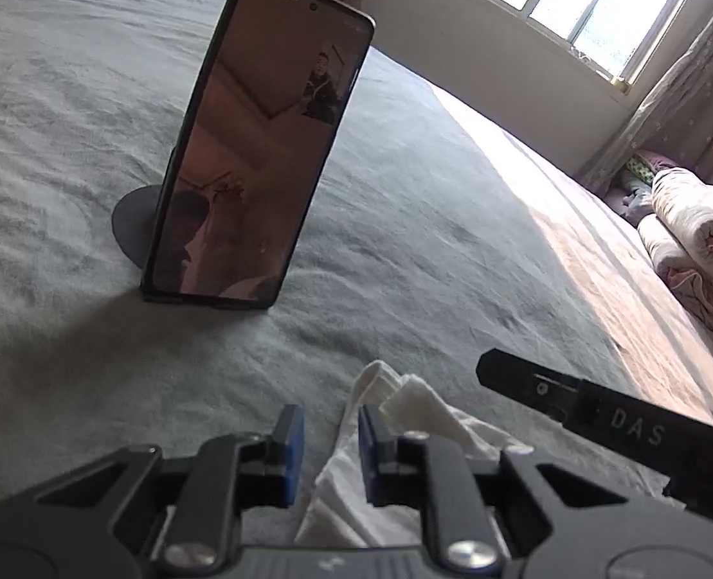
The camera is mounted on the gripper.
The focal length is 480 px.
Of the two, point (404, 418) and point (591, 115), which one is farther back? Tell me briefly.
point (591, 115)
Of the two, point (369, 293) and point (299, 383), which one is farther back? Tell me briefly.
point (369, 293)
How far is point (261, 429) from where the picture was taken? Answer in a sentence.
The camera is 19.4 cm from point (261, 429).
Tell me the distance from the camera to point (56, 207). Tell me briefly.
22.3 cm, roughly.
How far is point (369, 293) located from point (56, 207)? Tell me briefly.
Close to 19.9 cm.
Point (226, 171): more than 30 cm from the lens or not?
No.
Report the point-to-point distance between point (226, 171) and point (299, 383). Tell me briefly.
About 10.6 cm.
